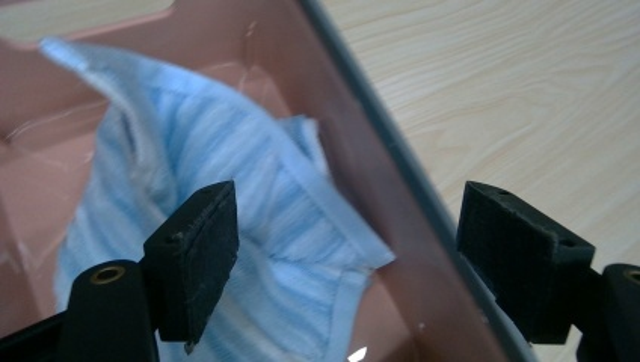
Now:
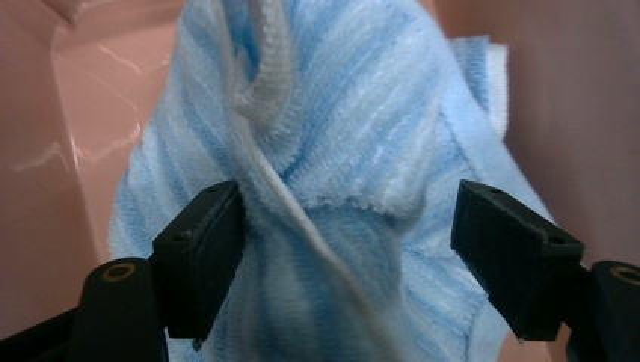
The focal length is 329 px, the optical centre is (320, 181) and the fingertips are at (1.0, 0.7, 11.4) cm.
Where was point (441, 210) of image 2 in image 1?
[295, 227]
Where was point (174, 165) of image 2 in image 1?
[100, 227]
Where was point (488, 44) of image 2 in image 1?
[304, 119]
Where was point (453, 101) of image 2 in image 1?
[288, 156]
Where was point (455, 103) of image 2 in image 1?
[289, 157]
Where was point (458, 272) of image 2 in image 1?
[318, 268]
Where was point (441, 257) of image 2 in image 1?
[299, 259]
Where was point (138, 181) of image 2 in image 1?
[74, 244]
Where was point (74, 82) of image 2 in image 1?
[13, 186]
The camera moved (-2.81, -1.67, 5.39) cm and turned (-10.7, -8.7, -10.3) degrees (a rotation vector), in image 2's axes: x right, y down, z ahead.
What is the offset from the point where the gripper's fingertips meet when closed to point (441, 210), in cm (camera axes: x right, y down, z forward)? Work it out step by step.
In image 1: (295, 227)
Lens distortion: small
Corrected for the turn = (295, 227) rotated by (10.7, 8.7, 10.3) degrees = (343, 165)
Disparity in x = 343 - 441 = -98 px
Pixels from centre = 343 - 320 = 23 px
Depth = (focal length * move right - pixels from centre * move ahead) / disparity = (329 * (-2.81) - 23 * 5.39) / (-98) = (-924.49 - 123.97) / (-98) = -1048.46 / (-98) = 10.7 cm
Right of the camera = (x - centre x) * depth / focal length = (441 - 320) * 10.7 / 329 = 3.9 cm
Down from the camera = (y - centre y) * depth / focal length = (210 - 181) * 10.7 / 329 = 0.9 cm
From the fingertips = (right, down, depth) - fingertips = (3.9, 0.9, 10.7) - (1.0, 0.7, 11.4) = (2.9, 0.2, -0.7) cm
Would closing now pinch that exact spot? maybe
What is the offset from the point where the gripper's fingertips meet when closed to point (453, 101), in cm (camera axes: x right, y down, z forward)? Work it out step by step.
In image 1: (288, 156)
Lens distortion: small
Corrected for the turn = (288, 156) rotated by (10.7, 8.7, 10.3) degrees = (349, 92)
Disparity in x = 349 - 453 = -104 px
Pixels from centre = 349 - 320 = 29 px
Depth = (focal length * move right - pixels from centre * move ahead) / disparity = (329 * (-2.81) - 29 * 5.39) / (-104) = (-924.49 - 156.31) / (-104) = -1080.8 / (-104) = 10.4 cm
Right of the camera = (x - centre x) * depth / focal length = (453 - 320) * 10.4 / 329 = 4.2 cm
Down from the camera = (y - centre y) * depth / focal length = (101 - 181) * 10.4 / 329 = -2.5 cm
From the fingertips = (right, down, depth) - fingertips = (4.2, -2.5, 10.4) - (1.0, 0.7, 11.4) = (3.2, -3.2, -1.0) cm
Would closing now pinch that exact spot? no
